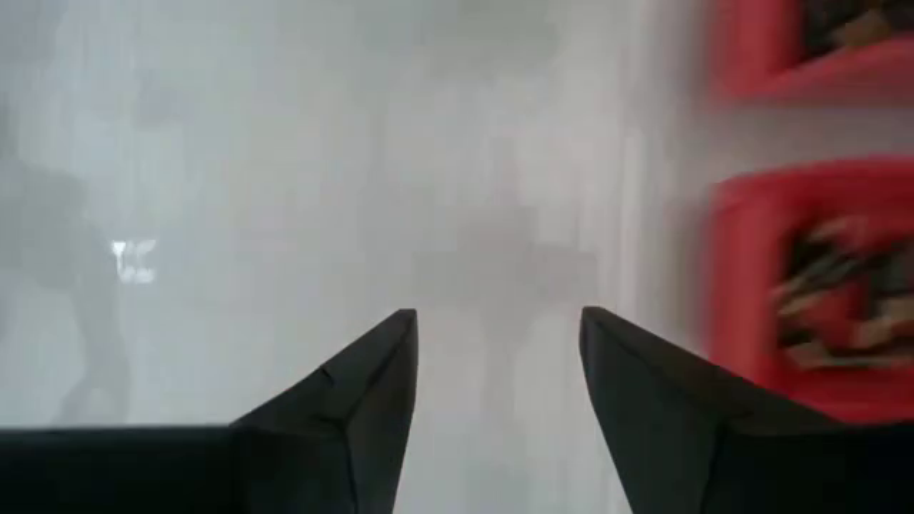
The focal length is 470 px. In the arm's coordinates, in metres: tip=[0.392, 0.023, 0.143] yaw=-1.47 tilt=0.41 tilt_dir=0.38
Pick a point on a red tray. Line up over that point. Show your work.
Red tray: pixel (766, 202)
Going straight down, the gripper lands at: (506, 297)
Error right in the image ~ 0.105 m
Error up in the image ~ 0.042 m
Image right, in the arm's axes = (cos(yaw), sin(yaw)) = (cos(-1.47), sin(-1.47)) = (0.101, -0.995)
Image up, in the arm's axes = (-sin(yaw), cos(yaw)) = (0.995, 0.101)
Move = error right * image right + error up * image up = 0.105 * (0.101, -0.995) + 0.042 * (0.995, 0.101) = (0.052, -0.100) m
Target = tip + move = (0.392, 0.023) + (0.052, -0.100) = (0.444, -0.077) m
Distance to move = sqrt(0.052**2 + (-0.100)**2) = 0.113 m
Lined up to begin with (within 0.02 m)? 0.113 >= 0.02, so no
